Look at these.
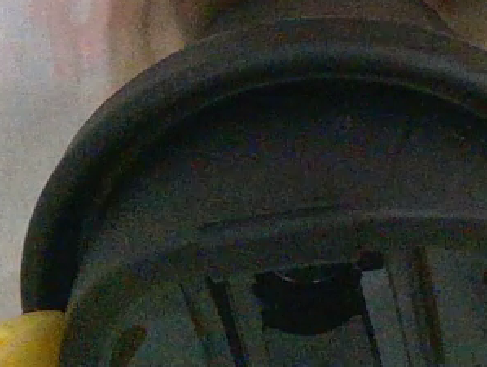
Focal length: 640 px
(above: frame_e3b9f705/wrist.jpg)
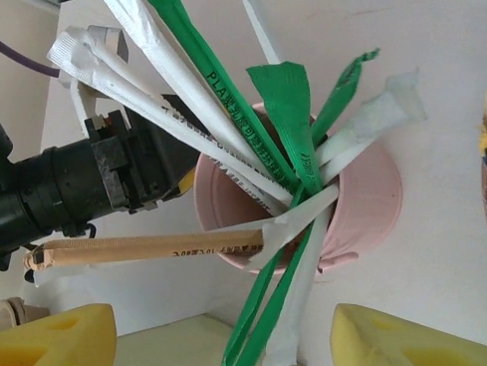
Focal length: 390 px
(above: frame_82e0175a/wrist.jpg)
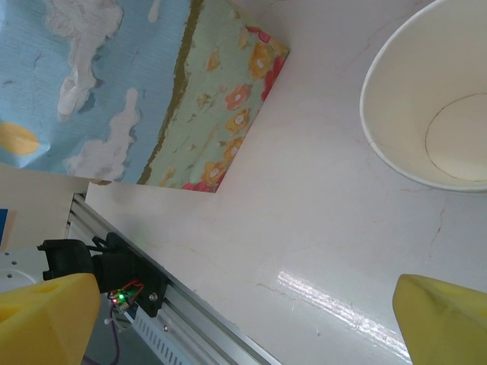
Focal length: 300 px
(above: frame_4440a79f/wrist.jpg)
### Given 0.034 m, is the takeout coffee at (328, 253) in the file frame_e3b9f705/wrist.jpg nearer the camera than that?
no

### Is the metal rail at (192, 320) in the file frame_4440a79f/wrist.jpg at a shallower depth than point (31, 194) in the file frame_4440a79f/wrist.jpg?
yes

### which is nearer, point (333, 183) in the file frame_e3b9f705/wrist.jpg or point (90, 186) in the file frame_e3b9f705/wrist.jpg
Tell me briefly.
Point (333, 183) in the file frame_e3b9f705/wrist.jpg.

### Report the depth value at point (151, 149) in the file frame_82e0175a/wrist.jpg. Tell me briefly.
I'd estimate 0.24 m.

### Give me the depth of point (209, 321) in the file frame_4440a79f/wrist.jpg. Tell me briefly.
The camera is 0.40 m from point (209, 321) in the file frame_4440a79f/wrist.jpg.

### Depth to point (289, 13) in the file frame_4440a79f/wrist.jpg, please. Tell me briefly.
About 0.37 m.

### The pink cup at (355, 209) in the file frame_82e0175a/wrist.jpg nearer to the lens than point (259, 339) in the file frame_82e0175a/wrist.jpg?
no

